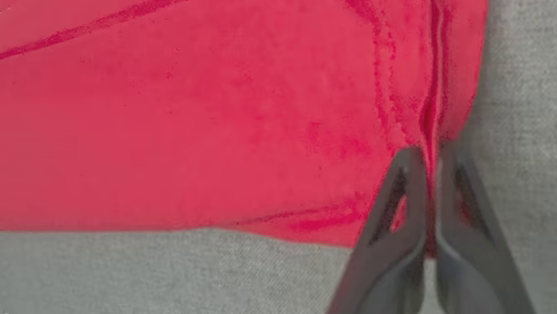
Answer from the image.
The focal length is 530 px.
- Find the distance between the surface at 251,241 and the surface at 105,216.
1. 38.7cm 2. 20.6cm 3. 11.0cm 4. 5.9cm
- 4.
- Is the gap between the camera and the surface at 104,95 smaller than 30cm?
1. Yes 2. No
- 1.
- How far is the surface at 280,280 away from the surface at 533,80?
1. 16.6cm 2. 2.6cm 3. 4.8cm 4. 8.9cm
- 4.
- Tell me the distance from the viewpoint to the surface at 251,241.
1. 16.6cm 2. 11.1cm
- 1.
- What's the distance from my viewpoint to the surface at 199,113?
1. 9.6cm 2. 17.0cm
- 2.
